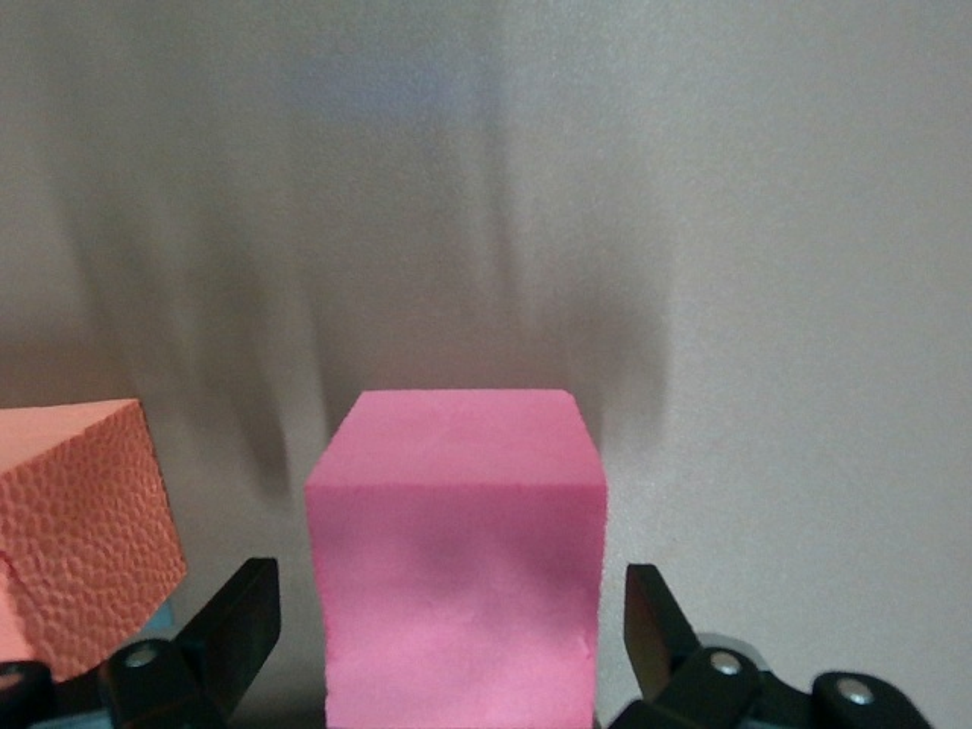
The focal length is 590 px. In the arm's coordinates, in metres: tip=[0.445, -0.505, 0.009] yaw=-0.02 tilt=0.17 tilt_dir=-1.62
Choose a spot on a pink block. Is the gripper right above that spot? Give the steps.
Pink block: pixel (457, 501)
Where the gripper would land: (453, 593)
Error right in the picture ≈ 0.005 m
Error up in the picture ≈ 0.050 m
Picture right, in the arm's axes = (cos(yaw), sin(yaw)) = (cos(-0.02), sin(-0.02)) = (1.000, -0.020)
Picture up, in the arm's axes = (-sin(yaw), cos(yaw)) = (0.020, 1.000)
Move = error right · picture right + error up · picture up = 0.005 · (1.000, -0.020) + 0.050 · (0.020, 1.000) = (0.006, 0.050) m
New position = tip + move = (0.445, -0.505) + (0.006, 0.050) = (0.451, -0.455) m
Distance to move = √(0.006² + 0.050²) = 0.050 m
Lined up (within 0.02 m)? 0.050 ≥ 0.02, so no
